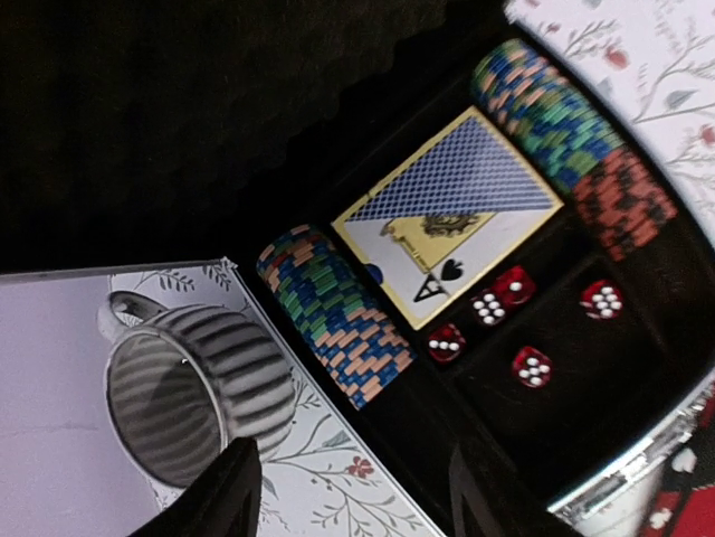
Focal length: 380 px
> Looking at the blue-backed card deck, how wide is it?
Approx. 0.06 m
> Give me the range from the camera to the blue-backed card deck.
Approx. 0.17 m
